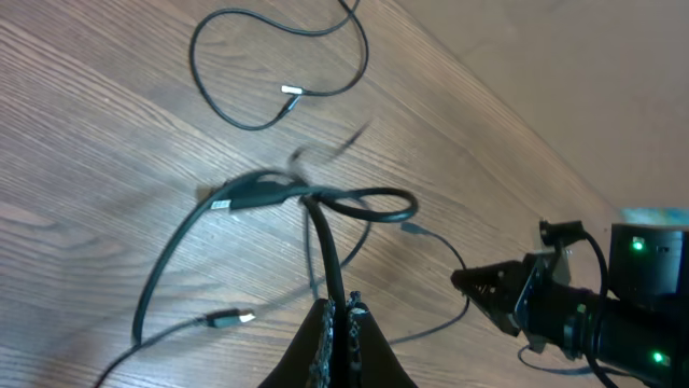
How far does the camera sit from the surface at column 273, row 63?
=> 19.3 in
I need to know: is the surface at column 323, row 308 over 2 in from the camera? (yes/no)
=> yes
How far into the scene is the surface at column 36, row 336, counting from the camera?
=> 13.6 in
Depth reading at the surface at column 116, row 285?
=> 15.0 in
